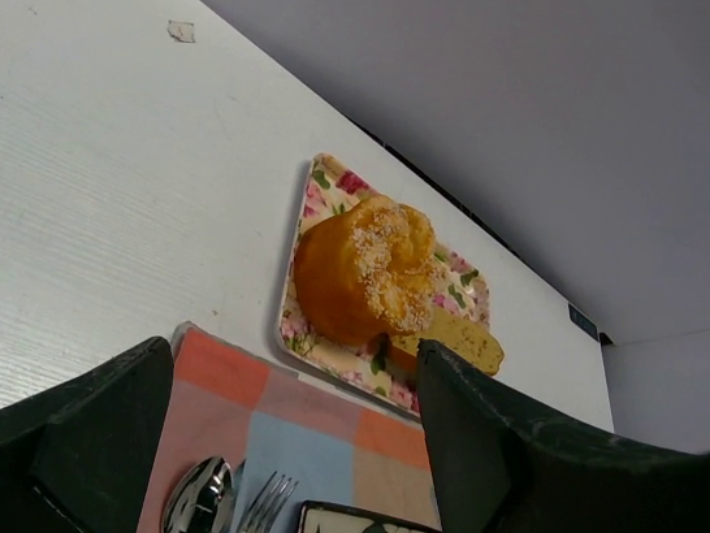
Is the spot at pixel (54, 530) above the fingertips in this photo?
no
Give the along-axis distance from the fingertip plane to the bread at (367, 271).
171 millimeters
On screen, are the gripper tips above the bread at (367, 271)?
no
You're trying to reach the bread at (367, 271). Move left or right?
right
